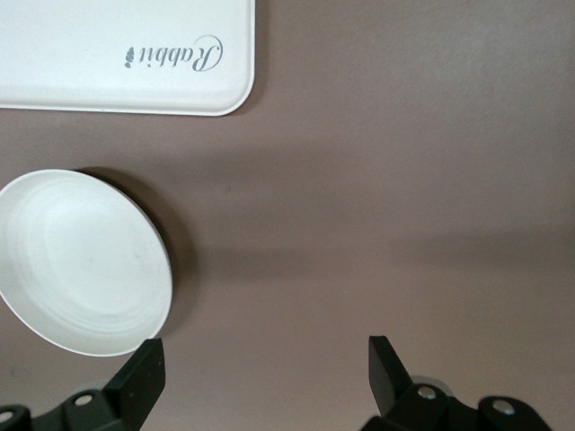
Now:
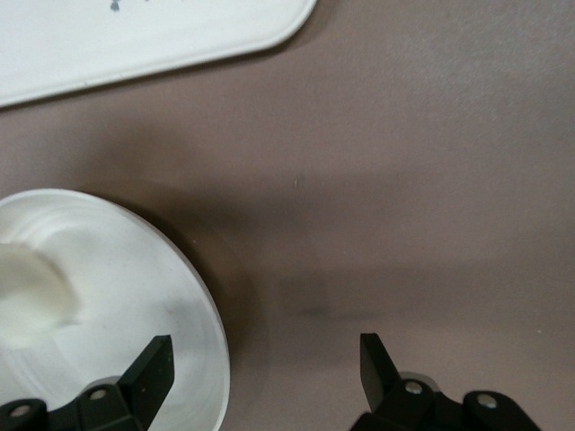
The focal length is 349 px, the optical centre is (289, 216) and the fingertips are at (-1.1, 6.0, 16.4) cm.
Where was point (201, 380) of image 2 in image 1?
[151, 300]
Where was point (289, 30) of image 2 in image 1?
[233, 109]
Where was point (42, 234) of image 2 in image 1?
[49, 198]
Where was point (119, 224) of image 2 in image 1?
[108, 198]
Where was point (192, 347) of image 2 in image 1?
[149, 279]
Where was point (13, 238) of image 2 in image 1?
[27, 199]
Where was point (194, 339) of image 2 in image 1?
[151, 275]
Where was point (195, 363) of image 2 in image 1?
[149, 288]
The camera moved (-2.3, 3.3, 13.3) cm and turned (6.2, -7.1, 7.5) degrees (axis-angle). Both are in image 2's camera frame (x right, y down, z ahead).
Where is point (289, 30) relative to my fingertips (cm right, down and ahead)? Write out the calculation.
Same point in image 1: (233, 109)
Lens distortion: small
Corrected for the turn = (233, 109) rotated by (-6.2, 7.1, -7.5) degrees = (267, 155)
Disparity in y = 155 - 30 = 125 px
Pixels from centre = 155 - 216 = -61 px
Depth = (focal length * move down - pixels from centre * move ahead) / disparity = (349 * 3.3 - (-61) * 13.3) / 125 = (1151.7 - (-811.3)) / 125 = 1963 / 125 = 15.7 cm
Right of the camera = (x - centre x) * depth / focal length = (289 - 289) * 15.7 / 349 = 0.0 cm
Down from the camera = (y - centre y) * depth / focal length = (30 - 216) * 15.7 / 349 = -8.4 cm
Offset = (right, down, depth) - fingertips = (0.0, -8.4, 15.7) - (-1.1, 6.0, 16.4) = (1.1, -14.4, -0.7) cm
Between the fingers? no
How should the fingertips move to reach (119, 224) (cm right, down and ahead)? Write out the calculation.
Same point in image 1: (108, 198)
Lens distortion: small
Corrected for the turn = (108, 198) rotated by (-6.2, 7.1, -7.5) degrees = (161, 256)
Disparity in x = 161 - 119 = 42 px
Pixels from centre = 161 - 289 = -128 px
Depth = (focal length * move right - pixels from centre * move ahead) / disparity = (349 * (-2.3) - (-128) * 13.3) / 42 = (-802.7 - (-1702.4)) / 42 = 899.7 / 42 = 21.4 cm
Right of the camera: about -10.6 cm
Down from the camera: about 0.5 cm
Offset = (right, down, depth) - fingertips = (-10.6, 0.5, 21.4) - (-1.1, 6.0, 16.4) = (-9.5, -5.5, 5.0) cm
Between the fingers? no
